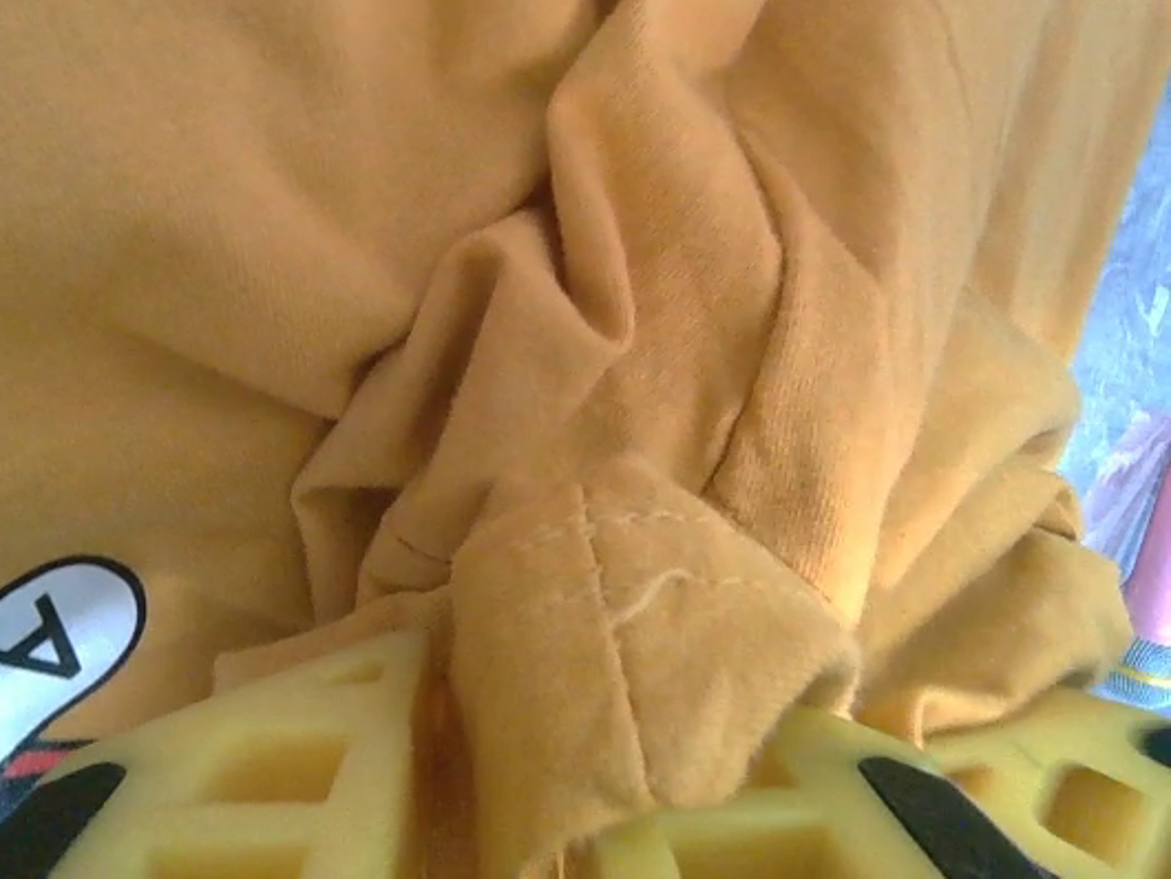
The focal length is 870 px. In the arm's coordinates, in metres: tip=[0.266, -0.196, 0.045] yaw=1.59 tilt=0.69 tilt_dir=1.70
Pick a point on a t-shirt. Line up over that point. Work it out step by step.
T-shirt: pixel (641, 617)
Spot straight below the gripper: (364, 570)
Error right in the picture ≈ -0.003 m
Error up in the picture ≈ 0.022 m (as if seen from straight overhead; perspective puts the point's pixel below the landing spot)
Picture right, in the arm's axes = (cos(yaw), sin(yaw)) = (cos(1.59), sin(1.59)) = (-0.019, 1.000)
Picture up, in the arm's axes = (-sin(yaw), cos(yaw)) = (-1.000, -0.019)
Move = error right × picture right + error up × picture up = -0.003 × (-0.019, 1.000) + 0.022 × (-1.000, -0.019) = (-0.022, -0.003) m
Goal = tip + move = (0.266, -0.196) + (-0.022, -0.003) = (0.244, -0.199) m
Distance to move = √((-0.022)² + (-0.003)²) = 0.022 m
Lined up already (within 0.02 m)? 0.022 ≥ 0.02, so no
